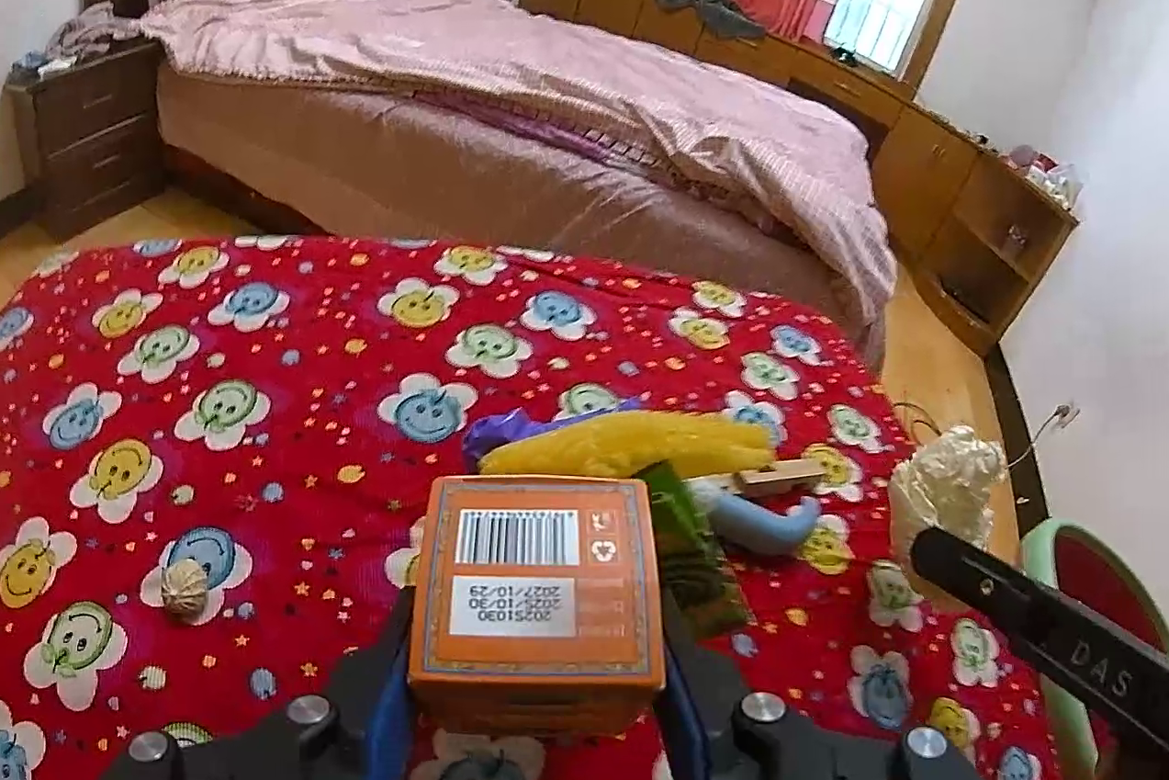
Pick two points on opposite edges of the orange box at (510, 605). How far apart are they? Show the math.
Real size ≈ 4.3 cm
Endpoints: (415, 605), (659, 605)
Size in pixels = 659 - 415 = 244 px
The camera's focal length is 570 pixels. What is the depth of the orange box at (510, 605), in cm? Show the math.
Depth = focal length · real size / size in pixels = 570 · 4.3 / 244 = 10.0 cm
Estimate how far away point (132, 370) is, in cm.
20.8
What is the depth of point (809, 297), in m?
0.73
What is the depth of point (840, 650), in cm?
19.3
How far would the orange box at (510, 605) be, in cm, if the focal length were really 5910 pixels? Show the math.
Depth = focal length · real size / size in pixels = 5910 · 4.3 / 244 = 104.2 cm
